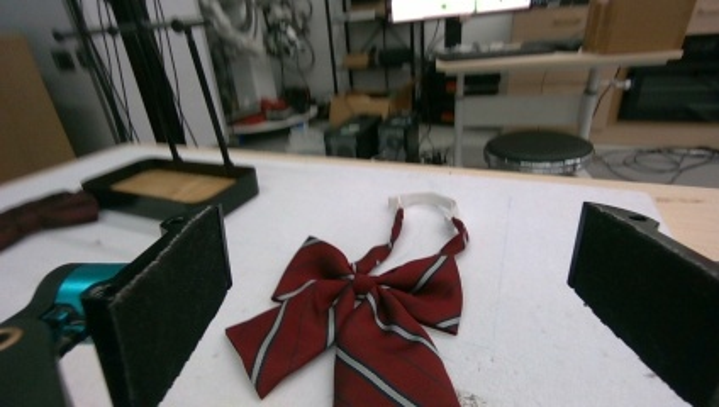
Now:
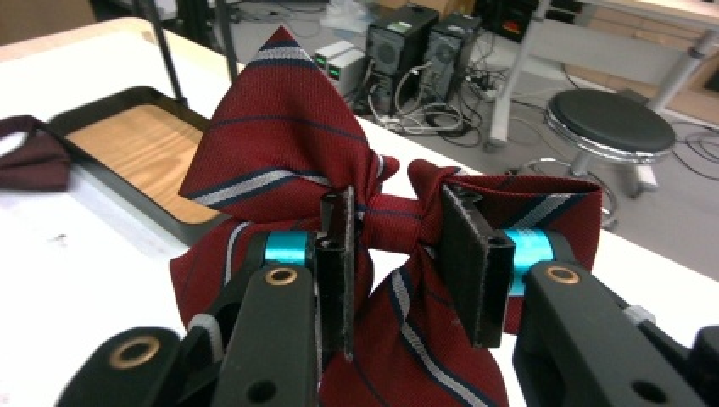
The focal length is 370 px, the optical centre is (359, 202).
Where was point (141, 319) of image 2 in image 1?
hidden
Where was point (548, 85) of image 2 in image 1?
hidden
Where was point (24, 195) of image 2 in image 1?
[66, 230]
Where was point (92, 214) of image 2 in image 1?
[119, 228]
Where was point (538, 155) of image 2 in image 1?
hidden
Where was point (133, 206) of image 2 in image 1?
[149, 219]
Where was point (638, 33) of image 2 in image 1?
[546, 93]
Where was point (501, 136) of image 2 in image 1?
hidden
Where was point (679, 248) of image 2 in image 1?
hidden
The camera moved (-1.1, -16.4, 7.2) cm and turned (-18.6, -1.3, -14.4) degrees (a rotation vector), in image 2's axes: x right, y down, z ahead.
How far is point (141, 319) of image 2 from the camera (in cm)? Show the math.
In image 1: hidden, so can't triangulate
Depth ≈ 23.6 cm
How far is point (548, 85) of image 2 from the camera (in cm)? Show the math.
In image 1: hidden, so can't triangulate
Depth ≈ 207.2 cm
